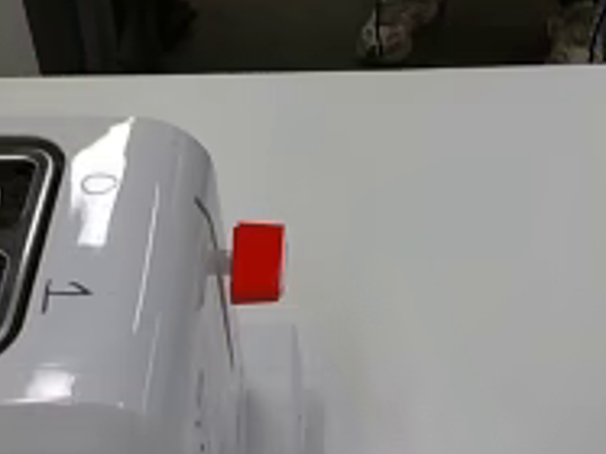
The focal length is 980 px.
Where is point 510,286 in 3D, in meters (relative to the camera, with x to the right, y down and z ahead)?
(0.128, 0.037, 0.622)

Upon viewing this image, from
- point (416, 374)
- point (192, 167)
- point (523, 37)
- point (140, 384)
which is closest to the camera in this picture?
point (140, 384)

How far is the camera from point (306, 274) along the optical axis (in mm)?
632

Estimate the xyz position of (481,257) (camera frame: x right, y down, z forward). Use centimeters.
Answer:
(11.3, 2.0, 64.0)

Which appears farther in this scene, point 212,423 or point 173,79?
point 173,79

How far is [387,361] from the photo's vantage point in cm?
58.2

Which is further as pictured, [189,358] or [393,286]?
[393,286]

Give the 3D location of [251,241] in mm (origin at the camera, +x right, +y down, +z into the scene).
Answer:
(-20, 6, 385)

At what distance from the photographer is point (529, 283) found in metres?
0.623

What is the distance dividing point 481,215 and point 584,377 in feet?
0.453

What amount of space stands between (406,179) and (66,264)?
1.310ft

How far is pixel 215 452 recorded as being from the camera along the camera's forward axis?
1.240 ft

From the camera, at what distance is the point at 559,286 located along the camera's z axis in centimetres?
62.2

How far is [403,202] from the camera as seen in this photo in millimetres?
677

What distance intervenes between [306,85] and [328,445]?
1.073 feet

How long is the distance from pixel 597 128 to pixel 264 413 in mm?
367

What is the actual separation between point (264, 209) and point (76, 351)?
37.7 cm

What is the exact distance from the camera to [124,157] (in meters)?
0.362

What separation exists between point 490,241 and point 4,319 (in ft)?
1.318

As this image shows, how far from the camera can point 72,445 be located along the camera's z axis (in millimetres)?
296

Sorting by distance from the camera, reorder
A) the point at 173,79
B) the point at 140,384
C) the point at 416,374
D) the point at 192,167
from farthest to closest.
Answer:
1. the point at 173,79
2. the point at 416,374
3. the point at 192,167
4. the point at 140,384

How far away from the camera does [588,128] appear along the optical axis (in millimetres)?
728

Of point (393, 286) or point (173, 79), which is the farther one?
point (173, 79)
